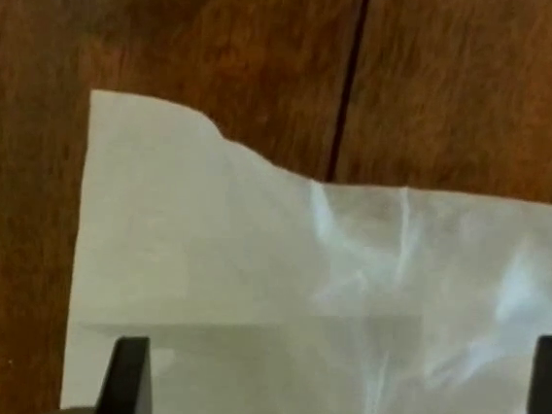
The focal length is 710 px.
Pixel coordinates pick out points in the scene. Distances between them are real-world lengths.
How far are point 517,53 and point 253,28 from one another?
71 mm

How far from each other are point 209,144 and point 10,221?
0.06 meters

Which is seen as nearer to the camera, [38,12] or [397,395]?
[38,12]

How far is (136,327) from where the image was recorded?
208mm

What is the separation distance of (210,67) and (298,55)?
0.02 metres

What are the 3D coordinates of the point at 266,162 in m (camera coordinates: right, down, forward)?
(-0.003, -0.012, 0.202)

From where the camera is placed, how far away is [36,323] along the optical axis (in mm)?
207

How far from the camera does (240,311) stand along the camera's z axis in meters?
0.21

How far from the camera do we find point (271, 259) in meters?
0.21

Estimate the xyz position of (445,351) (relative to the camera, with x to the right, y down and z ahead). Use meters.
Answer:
(0.050, 0.043, 0.213)

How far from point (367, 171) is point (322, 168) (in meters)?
0.01

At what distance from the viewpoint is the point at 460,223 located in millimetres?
209

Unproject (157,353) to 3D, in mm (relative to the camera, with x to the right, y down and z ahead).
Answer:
(-36, 44, 211)

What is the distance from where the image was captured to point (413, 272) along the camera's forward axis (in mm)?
209

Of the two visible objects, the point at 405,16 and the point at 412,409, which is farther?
the point at 412,409

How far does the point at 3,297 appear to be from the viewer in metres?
0.20

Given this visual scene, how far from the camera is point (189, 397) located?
0.21m

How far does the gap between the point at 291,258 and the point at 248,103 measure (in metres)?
0.04

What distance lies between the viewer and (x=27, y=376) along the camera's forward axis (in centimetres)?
21.0

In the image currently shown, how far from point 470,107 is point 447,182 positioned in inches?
0.84
